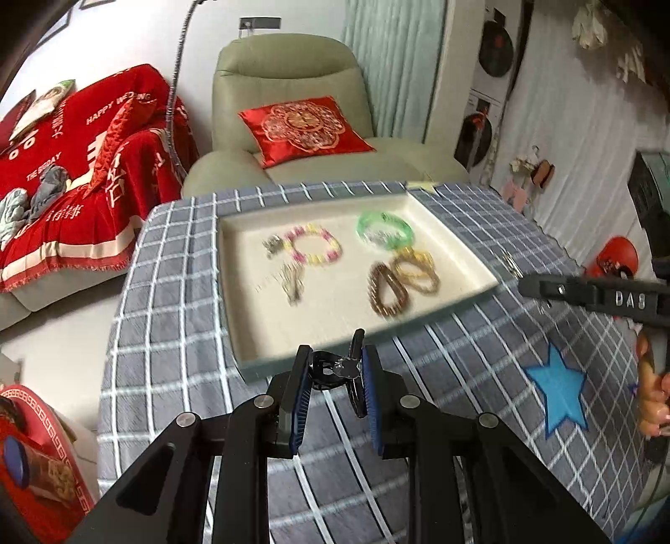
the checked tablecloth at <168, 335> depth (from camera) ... 21 centimetres
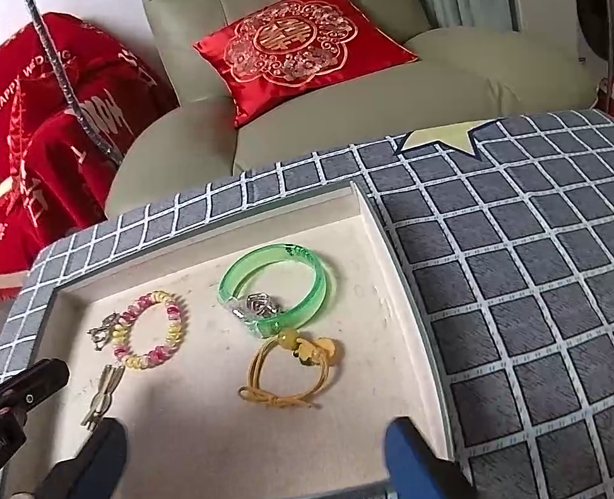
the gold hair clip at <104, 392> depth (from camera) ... 24 centimetres
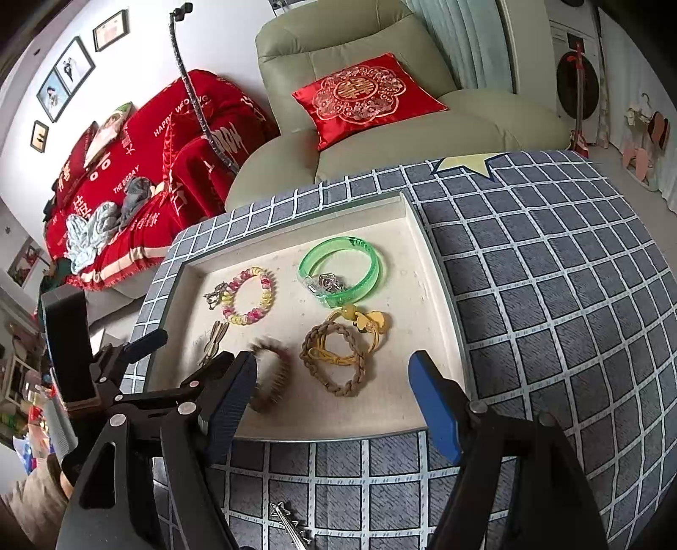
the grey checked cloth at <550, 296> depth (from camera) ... 16 centimetres
